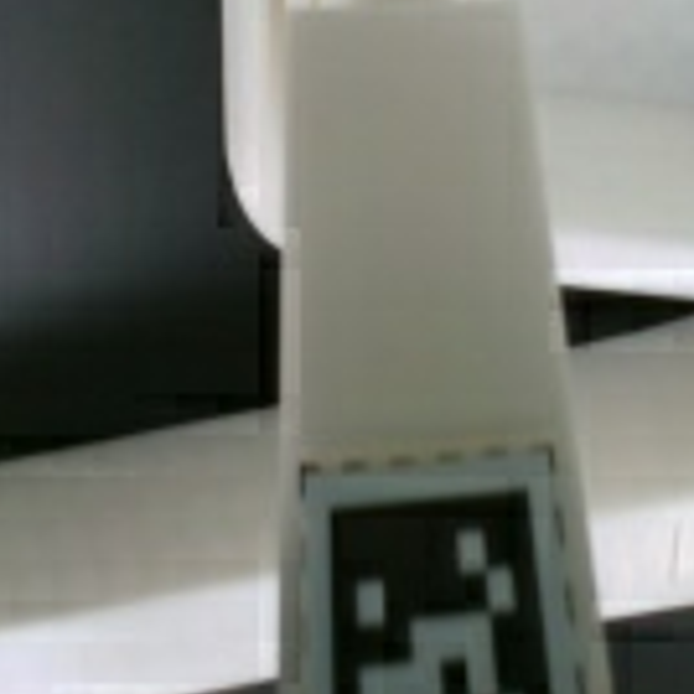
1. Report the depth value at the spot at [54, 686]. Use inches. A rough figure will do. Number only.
7
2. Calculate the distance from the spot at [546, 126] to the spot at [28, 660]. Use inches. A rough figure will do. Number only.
5
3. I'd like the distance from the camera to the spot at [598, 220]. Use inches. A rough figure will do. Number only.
6
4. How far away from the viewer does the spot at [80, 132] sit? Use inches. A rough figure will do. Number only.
7
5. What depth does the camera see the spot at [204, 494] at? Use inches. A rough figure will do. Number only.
7
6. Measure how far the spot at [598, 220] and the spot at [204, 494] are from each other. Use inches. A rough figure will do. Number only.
4
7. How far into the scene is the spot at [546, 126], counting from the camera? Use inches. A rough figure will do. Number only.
6
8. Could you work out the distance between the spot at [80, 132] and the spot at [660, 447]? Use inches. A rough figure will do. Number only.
5
